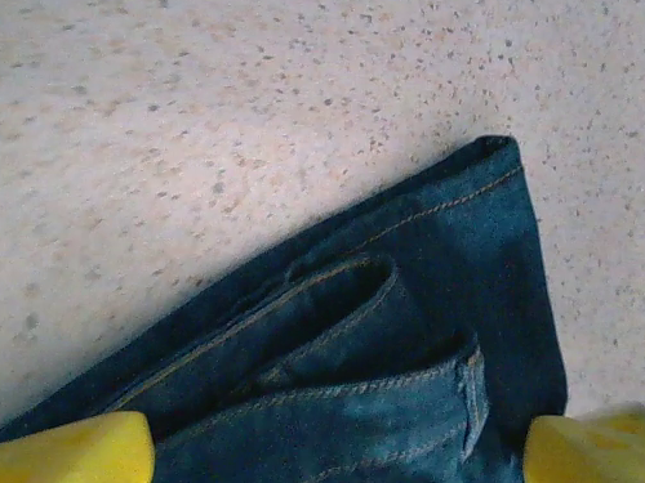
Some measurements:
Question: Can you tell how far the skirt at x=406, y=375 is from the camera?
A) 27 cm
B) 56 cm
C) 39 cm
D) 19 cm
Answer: D

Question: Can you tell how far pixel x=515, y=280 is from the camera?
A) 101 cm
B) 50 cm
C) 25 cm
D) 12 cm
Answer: C

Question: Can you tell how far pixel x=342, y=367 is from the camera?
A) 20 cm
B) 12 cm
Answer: A

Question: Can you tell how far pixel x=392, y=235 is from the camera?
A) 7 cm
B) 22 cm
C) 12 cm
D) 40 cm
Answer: B

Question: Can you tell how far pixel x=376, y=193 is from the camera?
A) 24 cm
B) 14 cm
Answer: A

